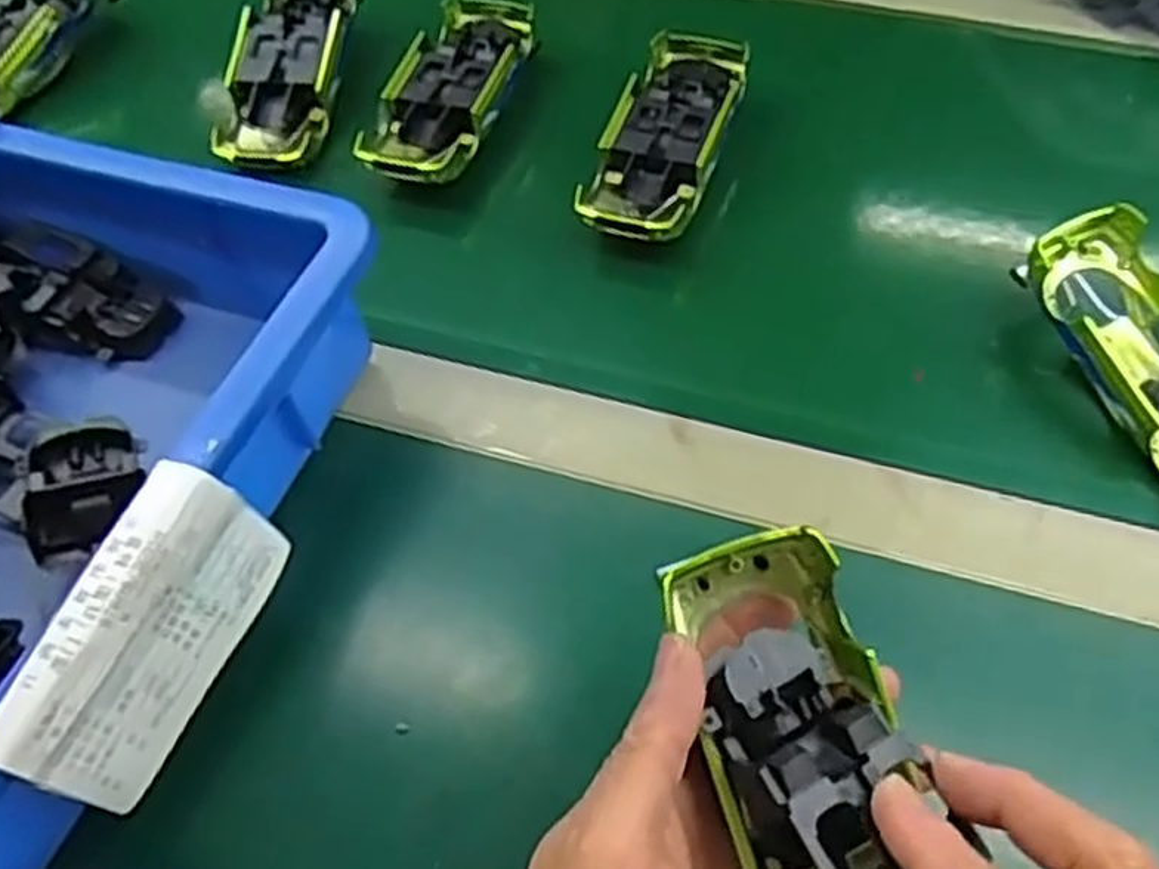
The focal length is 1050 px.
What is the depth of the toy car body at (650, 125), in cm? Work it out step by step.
Edges: (713, 38), (619, 237)
Actual size ≈ 11.1 cm
Size in the image = √((713 - 619)² + (237 - 38)²) = 220 px
Depth = focal length · actual size / size in the image = 1050 · 11.1 / 220 = 53.0 cm
